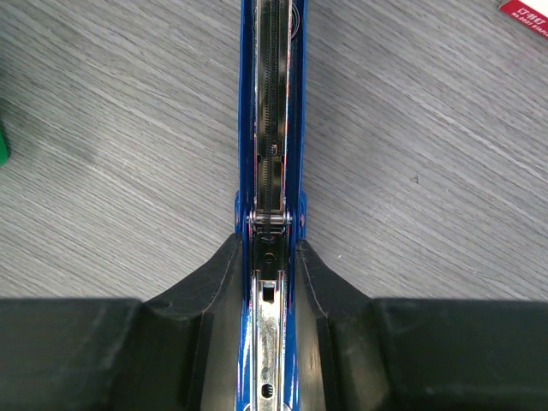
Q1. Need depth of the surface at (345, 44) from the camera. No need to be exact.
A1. The surface at (345, 44) sits about 0.14 metres away.

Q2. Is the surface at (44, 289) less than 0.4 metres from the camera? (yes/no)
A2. Yes

